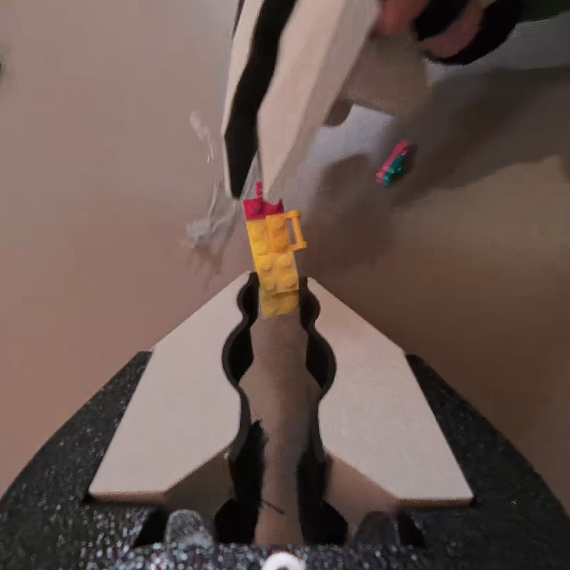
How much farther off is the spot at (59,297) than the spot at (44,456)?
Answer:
Approximately 15.8 centimeters
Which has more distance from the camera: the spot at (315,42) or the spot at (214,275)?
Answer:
The spot at (214,275)
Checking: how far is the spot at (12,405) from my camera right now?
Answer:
Approximately 20.2 centimeters
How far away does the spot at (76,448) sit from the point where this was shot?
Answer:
Approximately 6.7 centimeters
